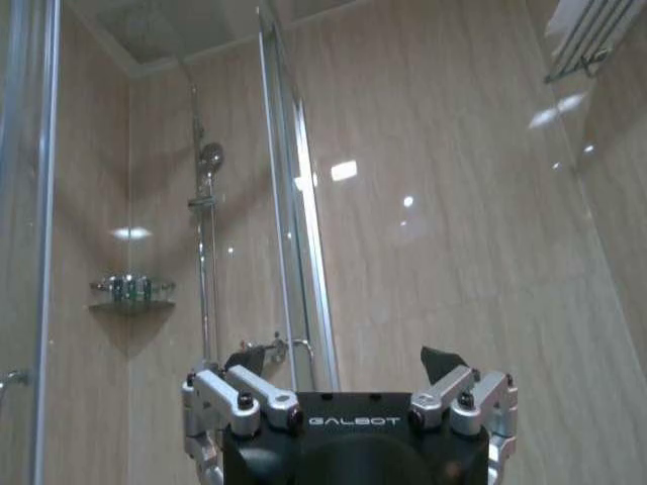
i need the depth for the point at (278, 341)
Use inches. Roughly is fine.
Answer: approximately 41 inches
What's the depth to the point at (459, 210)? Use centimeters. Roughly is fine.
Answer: approximately 104 centimeters
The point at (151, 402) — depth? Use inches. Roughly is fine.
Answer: approximately 42 inches
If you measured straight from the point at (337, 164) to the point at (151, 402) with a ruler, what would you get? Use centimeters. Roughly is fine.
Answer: approximately 86 centimeters
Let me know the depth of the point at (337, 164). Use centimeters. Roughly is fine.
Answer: approximately 114 centimeters
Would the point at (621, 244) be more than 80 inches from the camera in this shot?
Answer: no
